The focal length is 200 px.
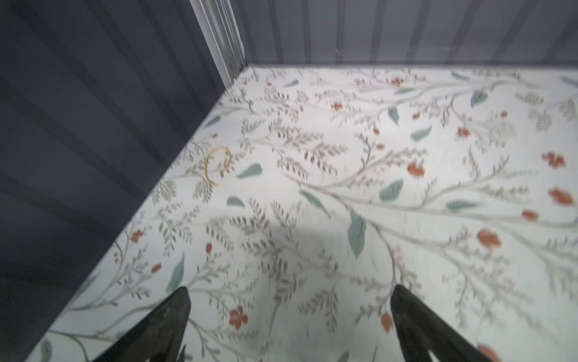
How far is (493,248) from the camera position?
15.4cm

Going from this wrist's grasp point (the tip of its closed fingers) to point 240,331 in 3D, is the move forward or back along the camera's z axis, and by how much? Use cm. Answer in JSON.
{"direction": "forward", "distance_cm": 5.6}

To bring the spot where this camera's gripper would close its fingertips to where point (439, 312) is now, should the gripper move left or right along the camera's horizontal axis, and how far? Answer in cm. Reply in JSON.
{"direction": "right", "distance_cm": 10.3}

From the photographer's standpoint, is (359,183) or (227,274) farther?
(359,183)

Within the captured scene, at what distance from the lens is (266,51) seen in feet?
1.289

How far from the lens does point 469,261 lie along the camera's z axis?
15.1 centimetres

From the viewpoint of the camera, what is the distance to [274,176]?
0.225 meters

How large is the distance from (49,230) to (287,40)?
1.327ft

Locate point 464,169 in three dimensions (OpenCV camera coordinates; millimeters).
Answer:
(168, -11, 194)

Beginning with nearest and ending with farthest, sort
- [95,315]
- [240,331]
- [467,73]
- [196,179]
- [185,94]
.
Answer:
[240,331]
[95,315]
[196,179]
[467,73]
[185,94]

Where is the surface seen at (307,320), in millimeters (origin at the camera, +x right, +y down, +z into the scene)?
(13, 94, 147)

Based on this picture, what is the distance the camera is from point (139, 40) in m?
0.260

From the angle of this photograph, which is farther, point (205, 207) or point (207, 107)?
point (207, 107)

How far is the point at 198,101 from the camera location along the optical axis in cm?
36.2

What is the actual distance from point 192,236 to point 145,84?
0.211 metres

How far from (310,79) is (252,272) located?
0.273m

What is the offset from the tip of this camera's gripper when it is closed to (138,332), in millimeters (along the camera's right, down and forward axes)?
(-49, -4, -27)

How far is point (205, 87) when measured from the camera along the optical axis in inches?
14.79

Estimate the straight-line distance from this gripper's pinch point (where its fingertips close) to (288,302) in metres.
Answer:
0.071

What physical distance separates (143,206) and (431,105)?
0.358m

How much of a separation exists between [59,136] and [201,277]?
0.196 metres

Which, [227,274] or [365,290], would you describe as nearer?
[365,290]

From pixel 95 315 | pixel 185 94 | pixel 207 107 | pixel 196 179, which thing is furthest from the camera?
pixel 207 107

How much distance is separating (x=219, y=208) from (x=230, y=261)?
0.184 ft

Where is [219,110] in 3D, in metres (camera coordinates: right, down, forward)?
(-0.107, -0.101, 0.311)

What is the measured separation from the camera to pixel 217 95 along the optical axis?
1.342ft

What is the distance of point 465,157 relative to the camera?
20.0 cm
